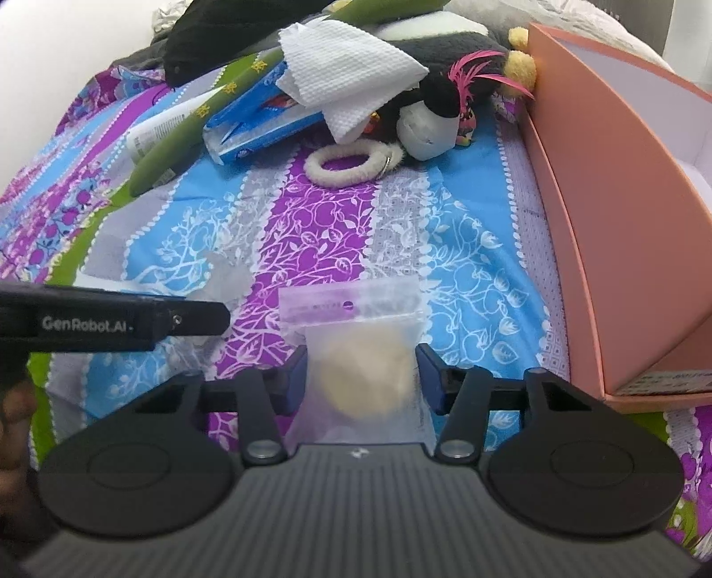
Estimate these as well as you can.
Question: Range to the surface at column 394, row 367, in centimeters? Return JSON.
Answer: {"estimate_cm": 16.1}

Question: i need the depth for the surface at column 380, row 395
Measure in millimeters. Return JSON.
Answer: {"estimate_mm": 152}

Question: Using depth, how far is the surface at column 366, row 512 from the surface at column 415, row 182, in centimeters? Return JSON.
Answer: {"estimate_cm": 23.3}

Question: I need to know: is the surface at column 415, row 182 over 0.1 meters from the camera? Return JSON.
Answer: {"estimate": true}

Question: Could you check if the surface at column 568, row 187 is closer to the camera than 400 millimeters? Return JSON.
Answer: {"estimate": true}

